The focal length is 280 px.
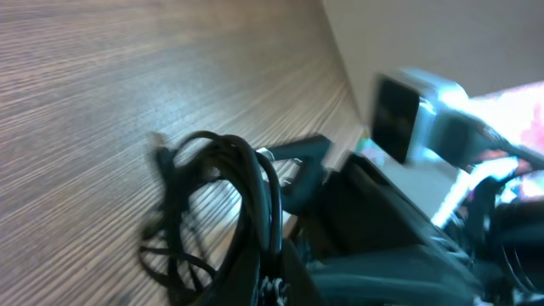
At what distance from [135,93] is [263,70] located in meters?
0.250

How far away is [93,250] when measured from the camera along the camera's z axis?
24.5 cm

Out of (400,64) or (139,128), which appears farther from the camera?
(400,64)

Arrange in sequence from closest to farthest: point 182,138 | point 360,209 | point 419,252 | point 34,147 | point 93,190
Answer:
point 419,252 < point 360,209 < point 34,147 < point 93,190 < point 182,138

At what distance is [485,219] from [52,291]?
32.4 cm

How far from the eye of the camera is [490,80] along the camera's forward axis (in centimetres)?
69.9

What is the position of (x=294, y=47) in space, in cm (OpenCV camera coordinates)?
(4.8, -23.2, 59.8)

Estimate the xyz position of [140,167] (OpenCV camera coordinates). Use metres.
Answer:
(-0.140, 0.014, 0.291)

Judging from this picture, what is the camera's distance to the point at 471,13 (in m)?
0.646

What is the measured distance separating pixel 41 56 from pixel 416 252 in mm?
313

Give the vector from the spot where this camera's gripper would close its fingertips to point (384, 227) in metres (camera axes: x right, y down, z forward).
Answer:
(0.061, 0.006, 0.053)

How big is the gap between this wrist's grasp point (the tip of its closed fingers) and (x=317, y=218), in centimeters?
10.7

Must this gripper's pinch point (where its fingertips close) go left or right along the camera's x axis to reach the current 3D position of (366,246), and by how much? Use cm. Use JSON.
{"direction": "right", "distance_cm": 5.4}

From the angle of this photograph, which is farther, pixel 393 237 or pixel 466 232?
pixel 466 232

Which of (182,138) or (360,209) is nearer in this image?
(360,209)

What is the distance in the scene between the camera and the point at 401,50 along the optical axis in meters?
0.747

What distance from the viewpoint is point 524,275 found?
0.504ft

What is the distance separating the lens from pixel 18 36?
0.225 meters

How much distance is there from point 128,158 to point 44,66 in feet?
0.344

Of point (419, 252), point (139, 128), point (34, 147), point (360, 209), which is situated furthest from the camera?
point (139, 128)

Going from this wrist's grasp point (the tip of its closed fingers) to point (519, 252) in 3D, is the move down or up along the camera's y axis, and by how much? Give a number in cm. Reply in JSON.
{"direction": "down", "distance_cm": 2.2}

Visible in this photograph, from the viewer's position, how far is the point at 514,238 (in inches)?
6.23

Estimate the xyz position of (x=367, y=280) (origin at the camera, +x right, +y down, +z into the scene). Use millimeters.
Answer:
(37, 49, 106)

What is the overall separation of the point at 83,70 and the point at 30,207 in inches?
5.14

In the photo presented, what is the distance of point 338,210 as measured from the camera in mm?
185

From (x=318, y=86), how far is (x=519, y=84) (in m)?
0.504

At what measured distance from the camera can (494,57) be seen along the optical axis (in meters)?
0.670
